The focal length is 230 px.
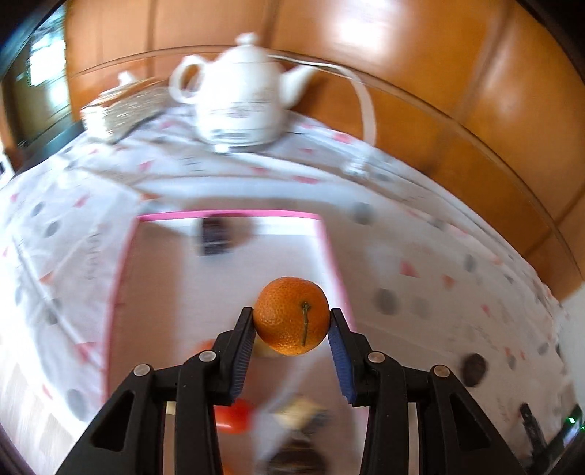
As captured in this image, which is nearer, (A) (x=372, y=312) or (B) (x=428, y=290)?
(A) (x=372, y=312)

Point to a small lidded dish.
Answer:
(110, 106)

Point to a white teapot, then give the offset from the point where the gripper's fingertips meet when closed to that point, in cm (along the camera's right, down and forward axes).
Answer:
(241, 95), offset (-6.7, -25.3, 11.6)

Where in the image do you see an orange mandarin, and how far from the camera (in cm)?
(291,320), 9.4 cm

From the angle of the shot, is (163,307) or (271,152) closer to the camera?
(163,307)

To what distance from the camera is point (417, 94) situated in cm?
26.6

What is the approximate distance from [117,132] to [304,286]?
0.480m

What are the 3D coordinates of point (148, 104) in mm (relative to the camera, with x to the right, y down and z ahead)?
(-308, -325, 331)

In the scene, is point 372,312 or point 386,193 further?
point 386,193

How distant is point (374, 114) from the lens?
33.0cm

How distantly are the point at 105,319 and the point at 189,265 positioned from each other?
3.97 inches

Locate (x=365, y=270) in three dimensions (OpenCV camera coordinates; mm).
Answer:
(80, 18, 233)

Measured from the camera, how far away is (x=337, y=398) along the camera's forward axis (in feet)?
0.498

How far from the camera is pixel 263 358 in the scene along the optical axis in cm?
16.2

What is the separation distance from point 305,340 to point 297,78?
34.8 cm

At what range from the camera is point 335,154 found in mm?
368

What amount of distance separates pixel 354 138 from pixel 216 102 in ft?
0.821

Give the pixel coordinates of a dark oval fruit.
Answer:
[474, 369]

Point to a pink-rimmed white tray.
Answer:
(227,216)

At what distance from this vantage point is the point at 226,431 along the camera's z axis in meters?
0.112

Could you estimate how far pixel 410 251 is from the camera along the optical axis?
26.8 centimetres

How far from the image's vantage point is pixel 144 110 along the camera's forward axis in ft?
1.088
